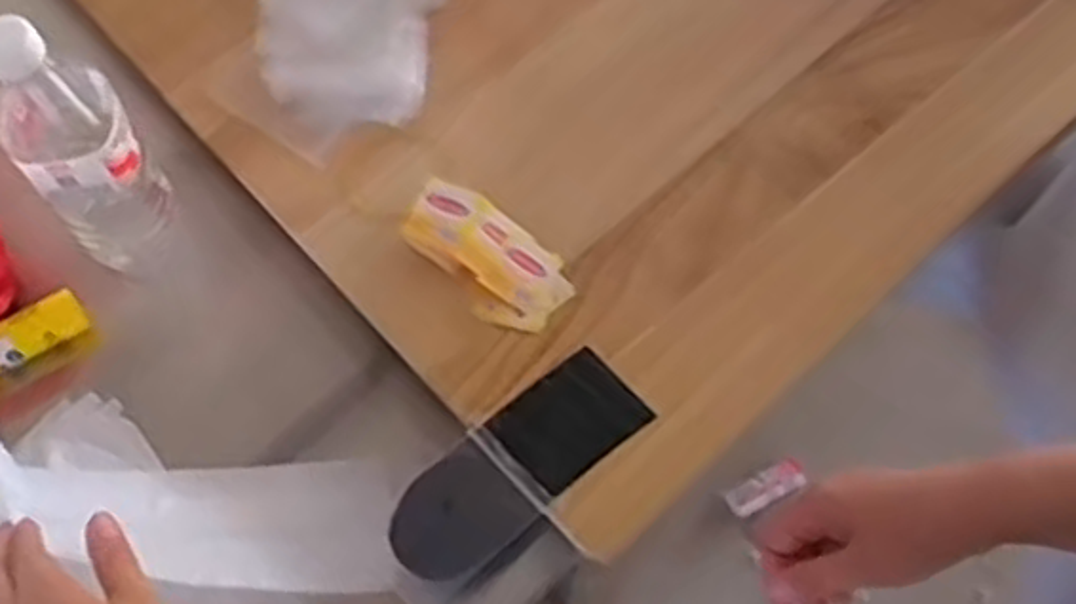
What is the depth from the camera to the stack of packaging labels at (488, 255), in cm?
69.4
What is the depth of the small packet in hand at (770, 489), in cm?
113.0
